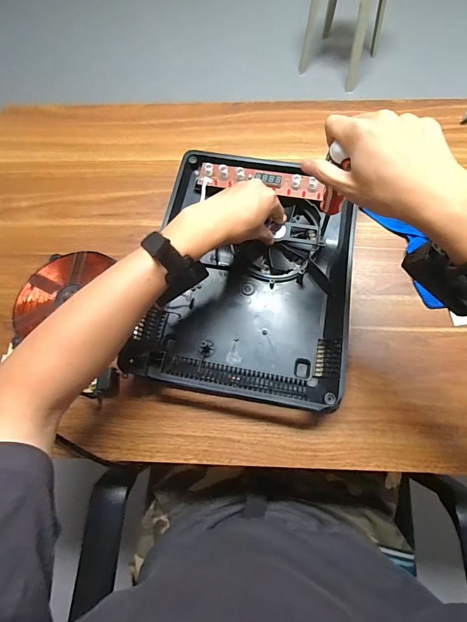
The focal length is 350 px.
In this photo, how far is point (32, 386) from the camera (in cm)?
30.5

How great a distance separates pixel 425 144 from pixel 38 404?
37.3 centimetres

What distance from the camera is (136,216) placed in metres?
0.561

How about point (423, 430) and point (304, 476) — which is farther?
point (304, 476)

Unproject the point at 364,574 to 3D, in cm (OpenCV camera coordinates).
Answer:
(13.0, 25.6, 37.4)

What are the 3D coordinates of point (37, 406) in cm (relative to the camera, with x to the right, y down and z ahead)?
(-15.8, 7.4, 30.4)

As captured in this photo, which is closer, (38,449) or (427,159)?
(427,159)

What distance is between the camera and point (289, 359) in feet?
1.521

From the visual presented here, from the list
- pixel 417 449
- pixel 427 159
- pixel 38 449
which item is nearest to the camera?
pixel 427 159

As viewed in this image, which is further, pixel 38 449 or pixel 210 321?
pixel 210 321

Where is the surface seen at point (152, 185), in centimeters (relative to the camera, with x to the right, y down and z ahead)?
(-13.9, -21.7, 58.3)

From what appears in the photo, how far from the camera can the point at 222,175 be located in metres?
0.507

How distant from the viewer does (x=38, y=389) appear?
1.001ft

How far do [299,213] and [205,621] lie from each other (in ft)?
1.472

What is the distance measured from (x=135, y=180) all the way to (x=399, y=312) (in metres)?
0.470

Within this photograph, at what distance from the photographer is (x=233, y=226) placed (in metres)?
0.378

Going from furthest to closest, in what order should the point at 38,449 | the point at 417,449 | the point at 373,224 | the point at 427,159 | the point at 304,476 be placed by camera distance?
the point at 304,476 → the point at 373,224 → the point at 417,449 → the point at 38,449 → the point at 427,159

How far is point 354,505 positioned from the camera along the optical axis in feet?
1.879

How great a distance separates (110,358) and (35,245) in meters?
0.317

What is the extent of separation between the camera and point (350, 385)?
0.464 metres

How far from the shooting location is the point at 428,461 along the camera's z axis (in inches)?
17.13

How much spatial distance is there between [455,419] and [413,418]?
51 millimetres

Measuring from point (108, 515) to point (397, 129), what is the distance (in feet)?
1.940
